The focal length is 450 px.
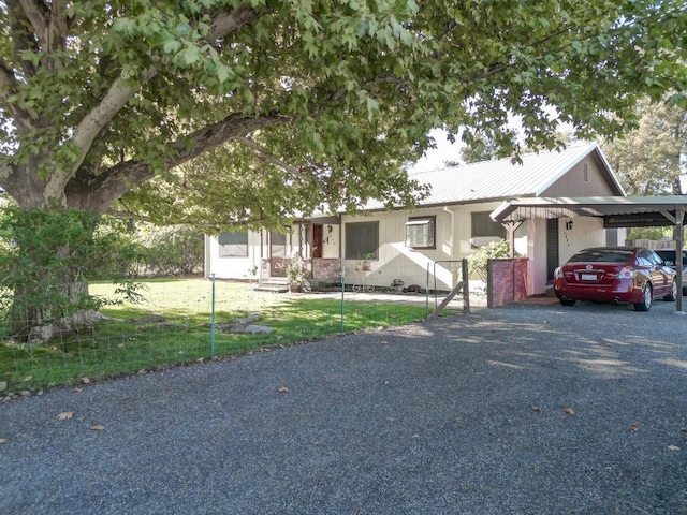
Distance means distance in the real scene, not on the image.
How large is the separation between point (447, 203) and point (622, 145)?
21102mm

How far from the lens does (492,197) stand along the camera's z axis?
13250mm

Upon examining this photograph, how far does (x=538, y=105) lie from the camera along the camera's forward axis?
6668 millimetres

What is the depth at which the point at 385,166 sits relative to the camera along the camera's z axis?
10.1 meters

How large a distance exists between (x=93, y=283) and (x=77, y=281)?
451mm

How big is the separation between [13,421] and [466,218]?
12.7 m

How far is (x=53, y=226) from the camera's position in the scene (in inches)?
197

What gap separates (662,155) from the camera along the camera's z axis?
1105 inches

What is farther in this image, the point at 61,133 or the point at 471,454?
the point at 61,133

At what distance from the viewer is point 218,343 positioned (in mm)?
7027

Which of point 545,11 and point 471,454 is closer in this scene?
point 471,454

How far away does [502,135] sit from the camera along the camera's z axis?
23.6 ft

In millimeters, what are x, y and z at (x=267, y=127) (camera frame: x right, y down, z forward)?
(-1336, -2303, 8023)

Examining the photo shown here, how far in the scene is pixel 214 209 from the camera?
425 inches

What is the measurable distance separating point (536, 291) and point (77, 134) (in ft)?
41.1

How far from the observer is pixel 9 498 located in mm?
2779

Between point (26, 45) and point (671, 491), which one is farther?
point (26, 45)

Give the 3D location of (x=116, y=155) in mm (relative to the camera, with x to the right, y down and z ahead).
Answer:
(-3914, -1767, 7832)

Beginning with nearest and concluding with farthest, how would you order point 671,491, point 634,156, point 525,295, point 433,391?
point 671,491, point 433,391, point 525,295, point 634,156

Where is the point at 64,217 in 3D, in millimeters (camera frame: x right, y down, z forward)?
(-3183, -460, 5191)

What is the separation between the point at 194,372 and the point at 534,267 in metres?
11.2

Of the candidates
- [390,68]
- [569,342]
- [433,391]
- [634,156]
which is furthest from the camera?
[634,156]

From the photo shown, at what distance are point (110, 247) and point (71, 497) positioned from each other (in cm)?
334
